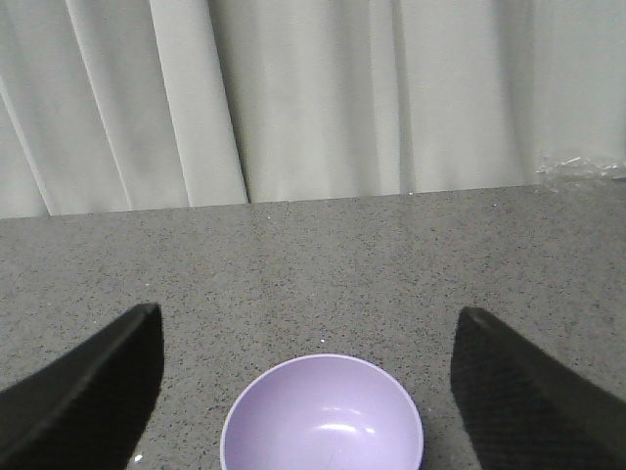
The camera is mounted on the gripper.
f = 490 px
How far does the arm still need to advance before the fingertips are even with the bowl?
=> Approximately 0.199 meters
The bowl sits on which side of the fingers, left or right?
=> Right
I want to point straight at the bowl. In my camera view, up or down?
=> Down
